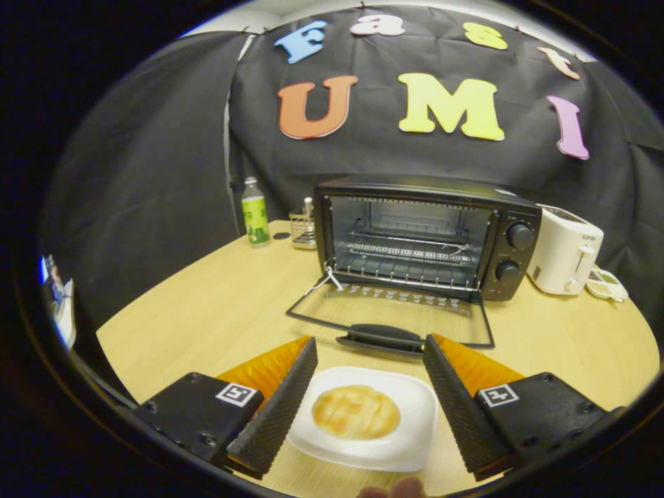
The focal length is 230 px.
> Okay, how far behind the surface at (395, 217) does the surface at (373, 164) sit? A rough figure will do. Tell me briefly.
The surface at (373, 164) sits 157 mm further back.
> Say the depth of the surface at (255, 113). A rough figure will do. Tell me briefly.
That's 711 mm.
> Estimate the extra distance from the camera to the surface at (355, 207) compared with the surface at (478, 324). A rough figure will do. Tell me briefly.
Roughly 191 mm farther from the camera.
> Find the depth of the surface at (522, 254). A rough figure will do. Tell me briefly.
Close to 237 mm.
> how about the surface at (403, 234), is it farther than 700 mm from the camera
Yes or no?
No
